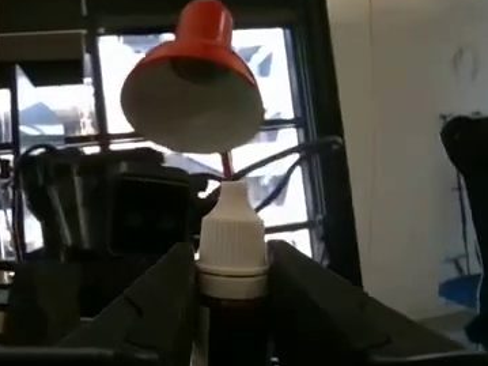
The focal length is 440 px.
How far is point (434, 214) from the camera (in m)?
2.89
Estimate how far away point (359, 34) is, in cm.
288.0
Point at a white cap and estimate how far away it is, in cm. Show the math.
Position in the image: (233, 225)
Opposite edges: (201, 228), (264, 228)
Apparent size = 264 - 201 = 63 px
Real size ≈ 1.3 cm
Distance = focal length × real size / apparent size = 440 × 1.3 / 63 = 9.1 cm
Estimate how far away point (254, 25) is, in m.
2.83
